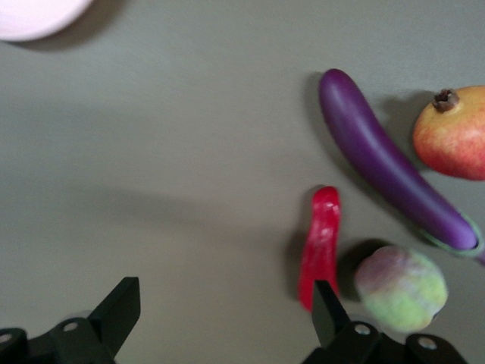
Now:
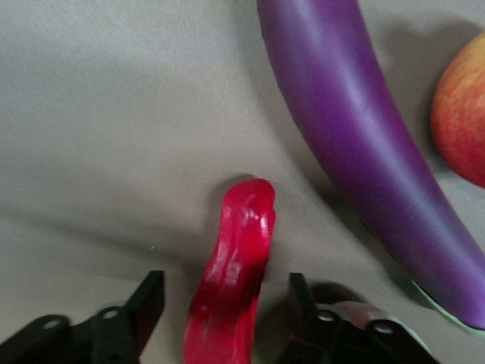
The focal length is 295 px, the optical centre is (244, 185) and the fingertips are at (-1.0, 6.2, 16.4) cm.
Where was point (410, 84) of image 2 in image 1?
[401, 126]
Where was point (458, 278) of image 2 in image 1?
[444, 225]
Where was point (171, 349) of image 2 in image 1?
[286, 289]
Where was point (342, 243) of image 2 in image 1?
[377, 215]
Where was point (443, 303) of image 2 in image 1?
[440, 239]
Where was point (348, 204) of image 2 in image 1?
[377, 193]
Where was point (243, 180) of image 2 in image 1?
[320, 187]
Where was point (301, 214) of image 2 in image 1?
[352, 201]
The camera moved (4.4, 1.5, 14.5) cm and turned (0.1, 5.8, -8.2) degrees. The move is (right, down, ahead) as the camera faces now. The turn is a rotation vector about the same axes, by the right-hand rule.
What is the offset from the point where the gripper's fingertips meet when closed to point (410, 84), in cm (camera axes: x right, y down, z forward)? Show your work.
Match in image 1: (401, 126)
Lens distortion: small
Corrected for the turn = (401, 126) rotated by (-0.1, -5.8, 8.2) degrees = (371, 149)
Disparity in y = 149 - 84 = 65 px
Pixels from centre = 149 - 185 = -36 px
Depth = (focal length · move down - pixels from centre · move ahead) / disparity = (295 · 1.5 - (-36) · 14.5) / 65 = (442.5 - (-522)) / 65 = 964.5 / 65 = 14.8 cm
Right of the camera = (x - centre x) · depth / focal length = (410 - 244) · 14.8 / 295 = 8.3 cm
Down from the camera = (y - centre y) · depth / focal length = (84 - 185) · 14.8 / 295 = -5.1 cm
Offset = (right, down, depth) - fingertips = (8.3, -5.1, 14.8) - (-1.0, 6.2, 16.4) = (9.3, -11.3, -1.6) cm
Is that point where the fingertips would close? no
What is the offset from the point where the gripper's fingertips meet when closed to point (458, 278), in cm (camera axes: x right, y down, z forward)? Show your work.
Match in image 1: (444, 225)
Lens distortion: small
Corrected for the turn = (444, 225) rotated by (-0.1, -5.8, 8.2) degrees = (396, 248)
Disparity in x = 396 - 458 = -62 px
Pixels from centre = 396 - 244 = 152 px
Depth = (focal length · move right - pixels from centre · move ahead) / disparity = (295 · 4.4 - 152 · 14.5) / (-62) = (1298 - 2204) / (-62) = -906 / (-62) = 14.6 cm
Right of the camera ≈ 10.7 cm
Down from the camera ≈ 4.7 cm
Offset = (right, down, depth) - fingertips = (10.7, 4.7, 14.6) - (-1.0, 6.2, 16.4) = (11.7, -1.5, -1.8) cm
Is that point where the fingertips would close? no
